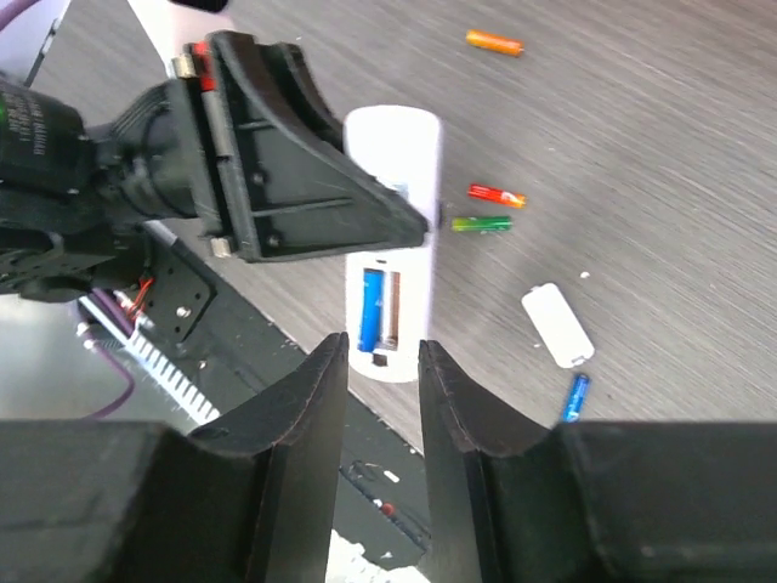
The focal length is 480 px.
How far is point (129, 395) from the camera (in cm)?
47.9
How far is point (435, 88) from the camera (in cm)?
37.5
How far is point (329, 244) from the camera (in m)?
0.226
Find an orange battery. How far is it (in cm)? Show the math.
Pixel: (481, 39)
Edges: (466, 35), (523, 50)
Size in the image = sqrt((523 - 466)^2 + (50 - 35)^2) = 59 px
Physical size: about 4.4 cm
Depth = focal length * physical size / size in the image = 480 * 4.4 / 59 = 35.8 cm
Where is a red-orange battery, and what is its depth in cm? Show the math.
Pixel: (483, 193)
Edges: (469, 189), (525, 202)
Size in the image = sqrt((525 - 469)^2 + (202 - 189)^2) = 57 px
Physical size: about 4.2 cm
Depth = focal length * physical size / size in the image = 480 * 4.2 / 57 = 35.4 cm
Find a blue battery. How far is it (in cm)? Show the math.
Pixel: (373, 278)
Edges: (368, 352), (374, 269)
Size in the image = sqrt((374 - 368)^2 + (352 - 269)^2) = 83 px
Physical size: about 4.4 cm
Depth = focal length * physical size / size in the image = 480 * 4.4 / 83 = 25.4 cm
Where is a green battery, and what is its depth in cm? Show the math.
Pixel: (463, 224)
Edges: (452, 224), (511, 224)
Size in the image = 511 - 452 = 59 px
Physical size: about 4.4 cm
Depth = focal length * physical size / size in the image = 480 * 4.4 / 59 = 35.8 cm
